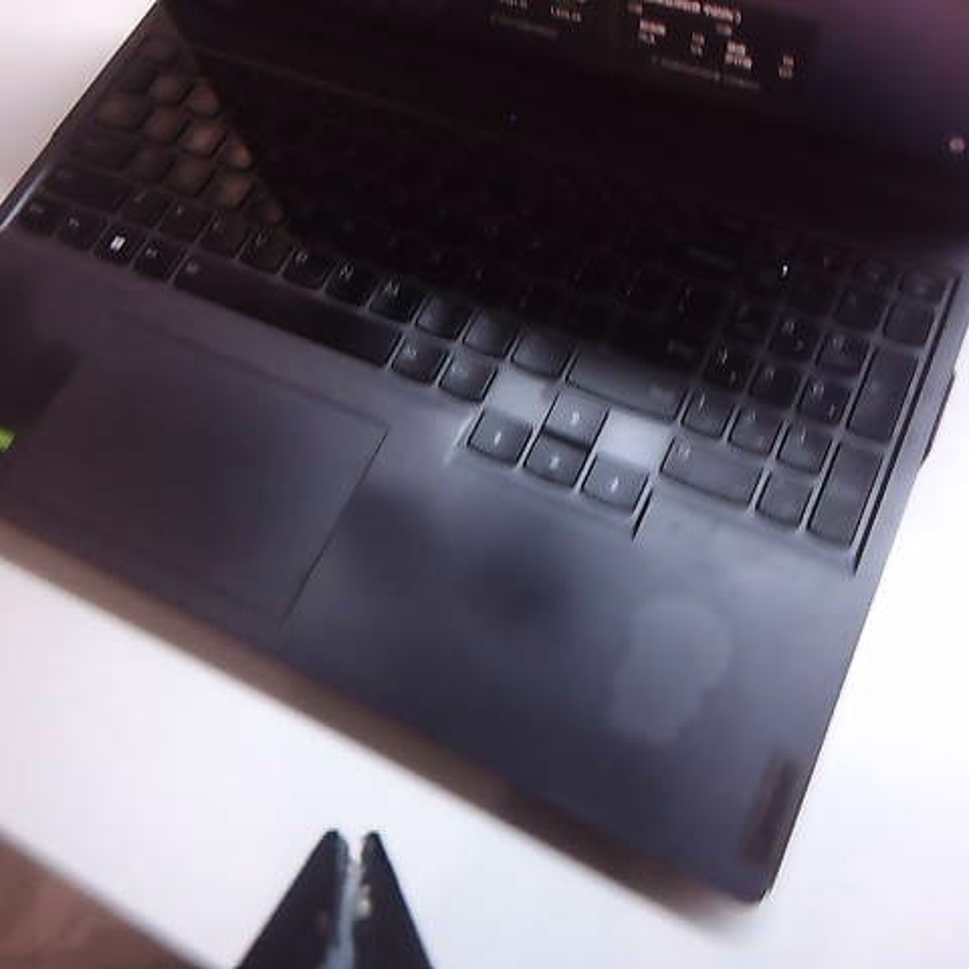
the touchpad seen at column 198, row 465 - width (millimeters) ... 80
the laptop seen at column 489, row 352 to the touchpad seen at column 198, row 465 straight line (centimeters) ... 10.8
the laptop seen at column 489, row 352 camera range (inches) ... 12.6
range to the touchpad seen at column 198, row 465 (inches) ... 12.5
